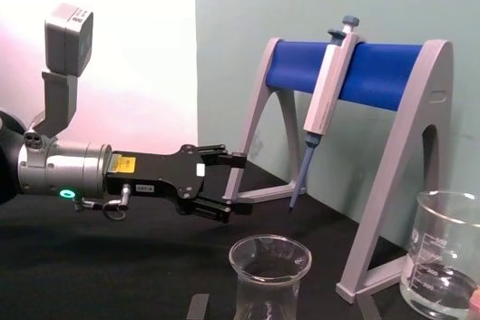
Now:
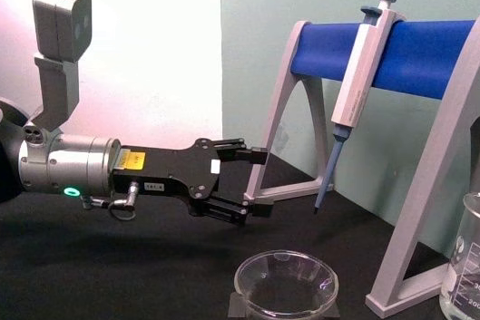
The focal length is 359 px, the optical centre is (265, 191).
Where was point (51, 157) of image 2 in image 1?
[49, 161]
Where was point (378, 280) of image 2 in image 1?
[347, 270]
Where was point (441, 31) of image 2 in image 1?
[396, 53]
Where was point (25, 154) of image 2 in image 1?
[25, 159]
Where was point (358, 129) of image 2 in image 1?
[327, 136]
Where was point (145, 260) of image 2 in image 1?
[132, 259]
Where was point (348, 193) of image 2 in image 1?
[319, 196]
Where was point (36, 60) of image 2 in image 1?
[44, 74]
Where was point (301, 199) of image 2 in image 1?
[276, 202]
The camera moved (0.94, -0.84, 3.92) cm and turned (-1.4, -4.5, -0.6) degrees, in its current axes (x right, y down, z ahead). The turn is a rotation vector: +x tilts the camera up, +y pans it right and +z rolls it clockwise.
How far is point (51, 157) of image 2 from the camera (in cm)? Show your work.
Same point in image 1: (49, 161)
Lens distortion: small
Corrected for the turn = (49, 161) rotated by (1.4, 4.5, 0.6) degrees = (86, 152)
Parallax in x = 86 - 51 = 35 px
Pixels from centre = 86 - 265 = -179 px
Depth = (focal length * move right - pixels from centre * move ahead) / parallax = (359 * 0.94 - (-179) * 3.92) / 35 = (337.46 - (-701.68)) / 35 = 1039.14 / 35 = 29.7 cm
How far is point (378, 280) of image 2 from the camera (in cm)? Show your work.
Same point in image 1: (347, 270)
Lens distortion: small
Corrected for the turn = (347, 270) rotated by (1.4, 4.5, 0.6) degrees = (376, 263)
Parallax in y = 263 - 280 = -17 px
Pixels from centre = 263 - 191 = 72 px
Depth = (focal length * move down - pixels from centre * move ahead) / parallax = (359 * (-0.84) - 72 * 3.92) / (-17) = (-301.56 - 282.24) / (-17) = -583.8 / (-17) = 34.3 cm
